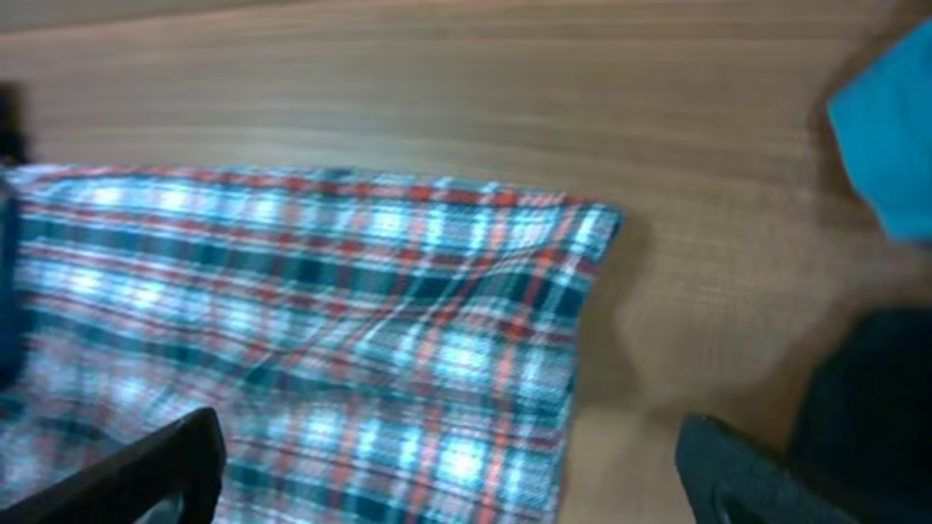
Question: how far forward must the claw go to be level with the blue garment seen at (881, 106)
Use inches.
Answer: 5.1

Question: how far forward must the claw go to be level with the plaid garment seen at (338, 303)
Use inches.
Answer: 7.2

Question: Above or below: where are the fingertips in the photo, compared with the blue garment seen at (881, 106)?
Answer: below

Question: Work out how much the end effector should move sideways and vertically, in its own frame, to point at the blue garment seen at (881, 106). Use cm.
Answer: right 17.2, then up 4.9

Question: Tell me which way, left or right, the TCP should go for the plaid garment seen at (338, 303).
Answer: left

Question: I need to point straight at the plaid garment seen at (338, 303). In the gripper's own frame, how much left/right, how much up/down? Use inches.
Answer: left 3.0, then down 3.0

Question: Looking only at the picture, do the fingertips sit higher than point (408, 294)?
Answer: no

